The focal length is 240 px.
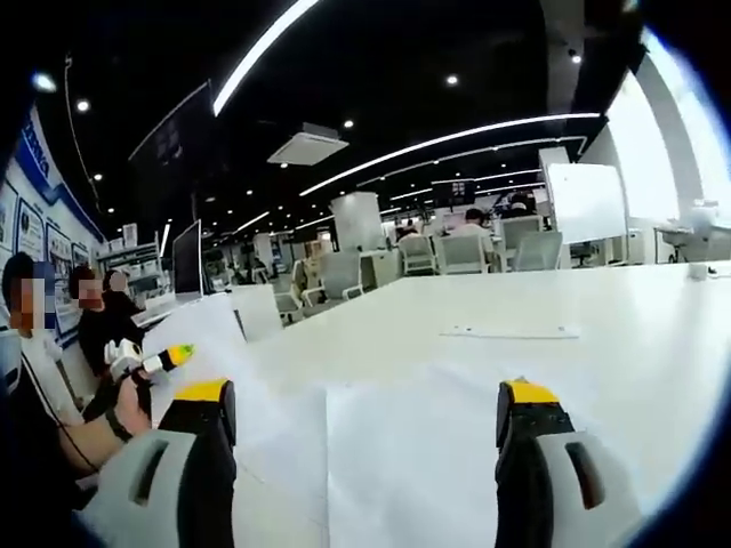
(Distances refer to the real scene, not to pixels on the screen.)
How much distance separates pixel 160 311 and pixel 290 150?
3.116 metres

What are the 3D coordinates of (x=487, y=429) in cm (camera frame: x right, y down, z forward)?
(12.8, 16.1, 19.2)

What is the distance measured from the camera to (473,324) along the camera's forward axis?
0.480m

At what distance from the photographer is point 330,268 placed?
2.791 m

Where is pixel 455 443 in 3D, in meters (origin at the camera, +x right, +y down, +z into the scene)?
(0.091, 0.169, 0.188)

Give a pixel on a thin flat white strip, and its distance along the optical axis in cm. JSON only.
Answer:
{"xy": [508, 332], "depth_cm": 39.7}

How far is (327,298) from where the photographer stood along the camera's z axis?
2.678 meters

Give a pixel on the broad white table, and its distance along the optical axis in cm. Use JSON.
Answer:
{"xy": [548, 308], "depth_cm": 44.2}

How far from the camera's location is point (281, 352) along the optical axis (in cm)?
51.4

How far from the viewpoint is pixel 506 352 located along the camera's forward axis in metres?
0.334

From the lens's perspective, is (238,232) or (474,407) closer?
(474,407)

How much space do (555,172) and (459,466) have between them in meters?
1.893

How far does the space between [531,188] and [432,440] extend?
6.503 metres

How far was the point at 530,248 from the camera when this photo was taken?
3.411ft

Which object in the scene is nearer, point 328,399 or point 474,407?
point 474,407

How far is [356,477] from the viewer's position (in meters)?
0.168

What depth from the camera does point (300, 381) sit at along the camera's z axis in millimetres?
373

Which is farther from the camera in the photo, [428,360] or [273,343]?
[273,343]

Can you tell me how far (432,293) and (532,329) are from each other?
0.443 m
